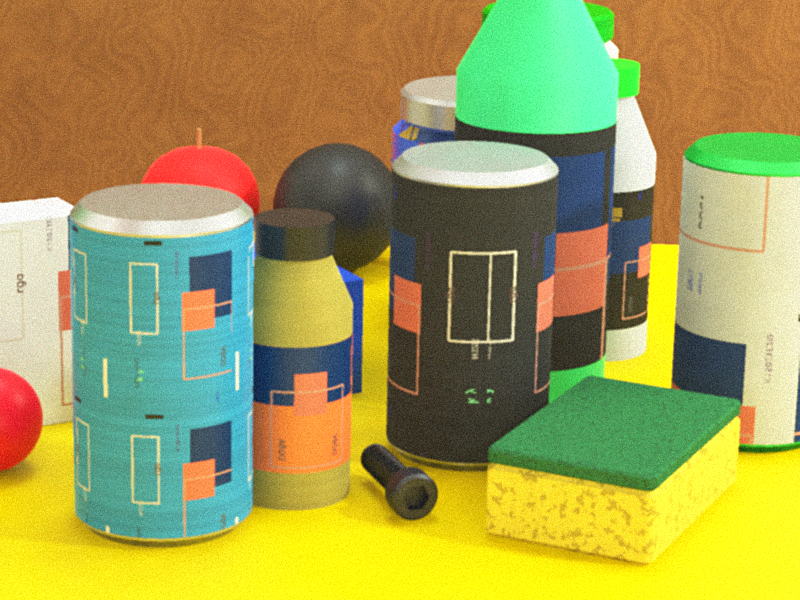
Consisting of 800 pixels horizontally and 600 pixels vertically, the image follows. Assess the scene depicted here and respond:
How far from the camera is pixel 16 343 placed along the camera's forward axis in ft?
3.135

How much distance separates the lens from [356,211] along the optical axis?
1179mm

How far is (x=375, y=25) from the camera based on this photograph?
1.514 meters

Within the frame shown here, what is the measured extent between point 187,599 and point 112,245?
0.126 metres

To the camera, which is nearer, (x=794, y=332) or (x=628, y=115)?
(x=794, y=332)

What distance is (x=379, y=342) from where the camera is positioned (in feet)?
3.599

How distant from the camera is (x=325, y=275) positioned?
2.861ft

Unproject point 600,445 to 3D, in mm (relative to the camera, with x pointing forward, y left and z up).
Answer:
(860, -74, -54)

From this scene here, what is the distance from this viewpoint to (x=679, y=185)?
60.39 inches

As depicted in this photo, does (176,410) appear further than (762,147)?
No

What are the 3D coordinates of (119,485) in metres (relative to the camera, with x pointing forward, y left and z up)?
(0.839, 0.101, -0.067)

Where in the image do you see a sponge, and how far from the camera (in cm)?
[612, 469], 83.6 cm

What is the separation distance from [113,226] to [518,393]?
0.193 metres

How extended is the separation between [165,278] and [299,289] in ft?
0.222

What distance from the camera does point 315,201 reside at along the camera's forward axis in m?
1.178

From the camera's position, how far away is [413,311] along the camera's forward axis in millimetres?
918

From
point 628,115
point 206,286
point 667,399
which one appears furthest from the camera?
point 628,115

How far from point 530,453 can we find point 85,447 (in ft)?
0.530
